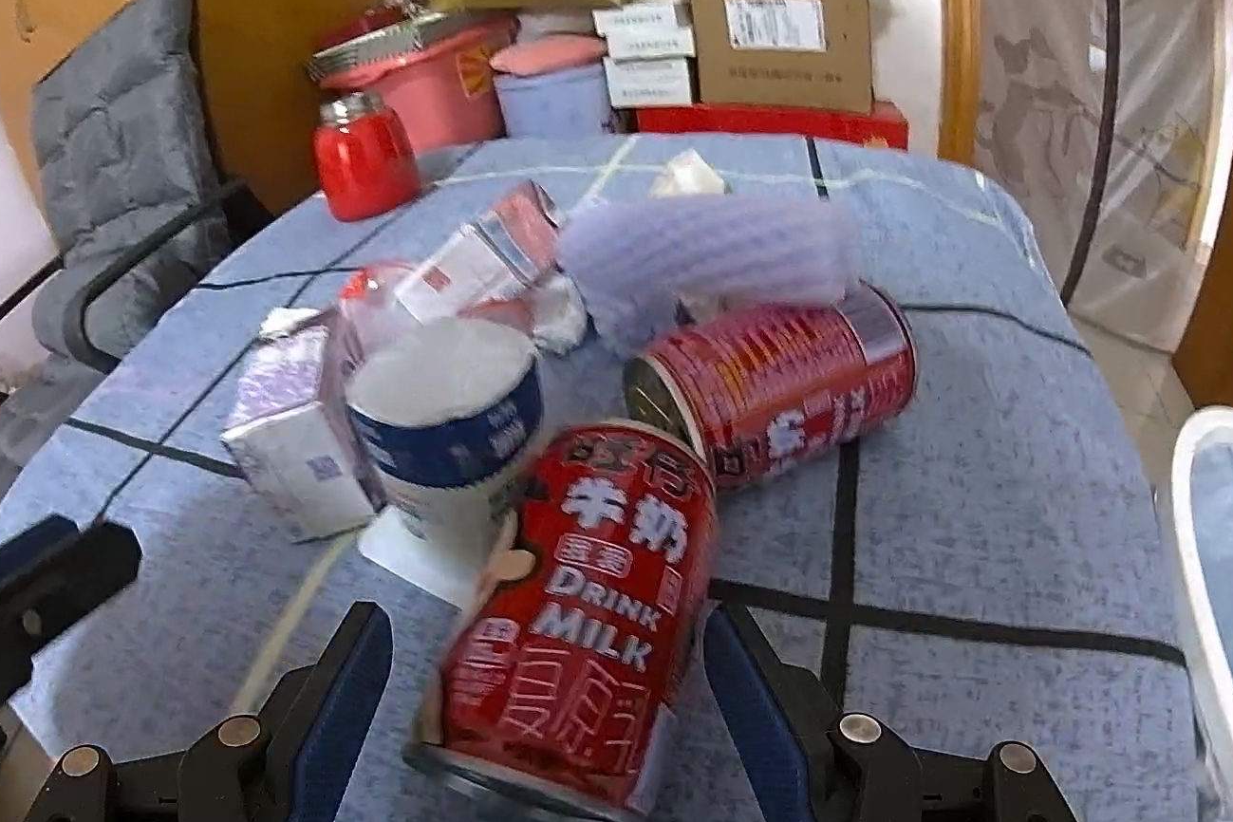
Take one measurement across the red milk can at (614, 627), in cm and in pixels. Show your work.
True size ≈ 4.4 cm
Endpoints: (483, 581), (691, 654)
Size in pixels = sqrt((691 - 483)^2 + (654 - 581)^2) = 220 px
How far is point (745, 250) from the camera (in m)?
0.150
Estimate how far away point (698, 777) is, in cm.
11.7
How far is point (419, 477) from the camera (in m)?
0.141
